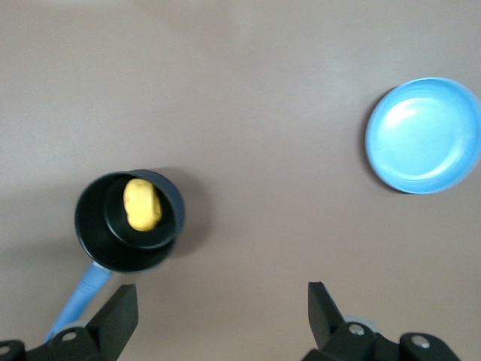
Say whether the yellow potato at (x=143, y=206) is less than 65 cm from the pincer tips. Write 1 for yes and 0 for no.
1
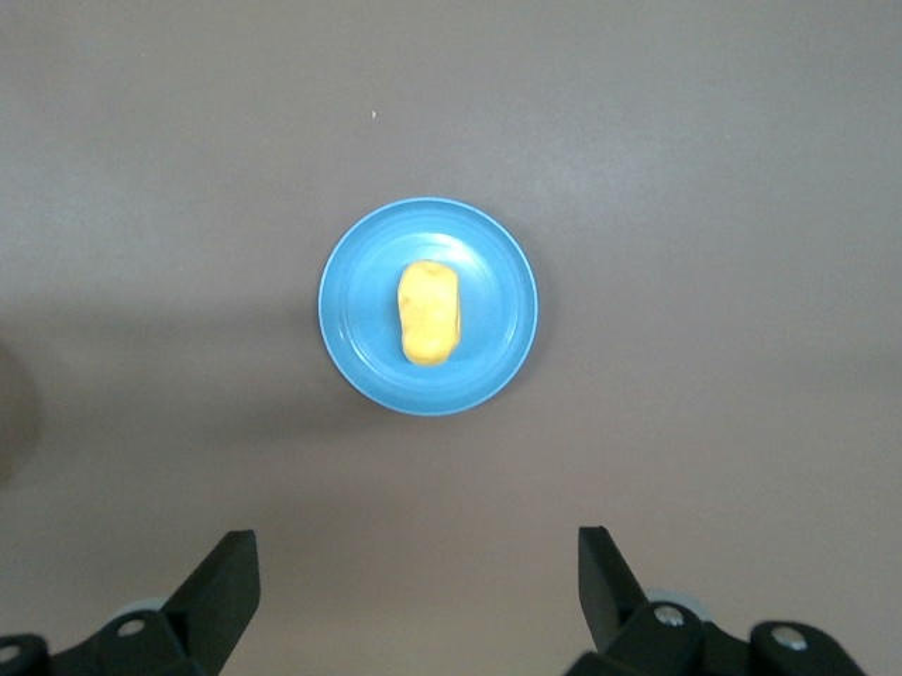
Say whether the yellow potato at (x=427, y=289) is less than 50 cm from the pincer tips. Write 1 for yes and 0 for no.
1
